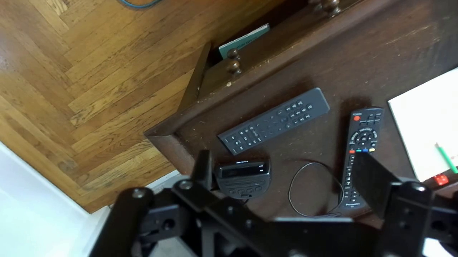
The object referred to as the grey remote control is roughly 17.0 cm long.
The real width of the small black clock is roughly 9.3 cm.
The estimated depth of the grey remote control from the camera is 40.3 cm.
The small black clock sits 45.0 cm from the camera.
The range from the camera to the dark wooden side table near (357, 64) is 37.8 cm.
